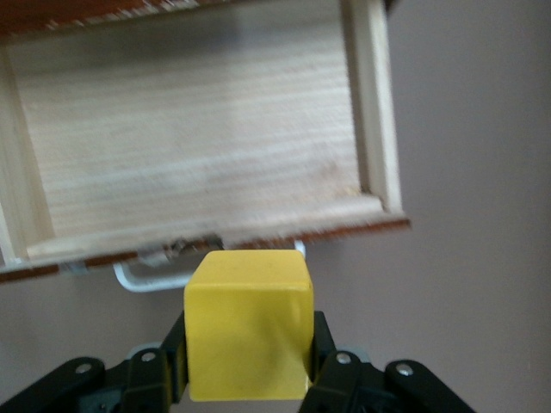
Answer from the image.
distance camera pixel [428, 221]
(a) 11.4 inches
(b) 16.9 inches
(b)

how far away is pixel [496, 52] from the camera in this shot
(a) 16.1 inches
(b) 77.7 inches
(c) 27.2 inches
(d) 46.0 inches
(a)

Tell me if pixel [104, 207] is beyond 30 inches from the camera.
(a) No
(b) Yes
(a)

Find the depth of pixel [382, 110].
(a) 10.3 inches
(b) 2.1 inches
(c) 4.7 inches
(a)

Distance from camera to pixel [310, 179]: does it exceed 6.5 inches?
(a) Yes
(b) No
(a)

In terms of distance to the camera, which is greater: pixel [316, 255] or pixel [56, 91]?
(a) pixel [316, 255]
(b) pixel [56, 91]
(a)

